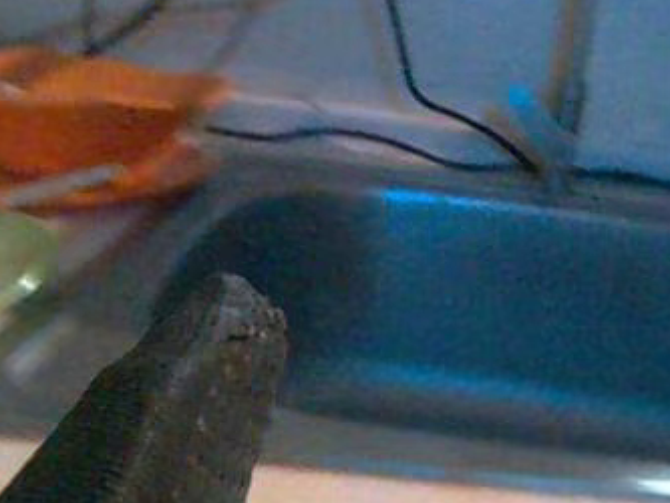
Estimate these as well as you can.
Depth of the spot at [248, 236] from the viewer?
0.556 m
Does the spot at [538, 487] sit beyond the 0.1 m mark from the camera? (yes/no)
yes
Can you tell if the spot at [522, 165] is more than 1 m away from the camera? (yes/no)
no
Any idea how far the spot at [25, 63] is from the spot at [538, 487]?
0.488 m
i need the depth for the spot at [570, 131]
0.633 m
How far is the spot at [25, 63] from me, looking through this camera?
0.597 m
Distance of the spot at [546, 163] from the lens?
0.634 m
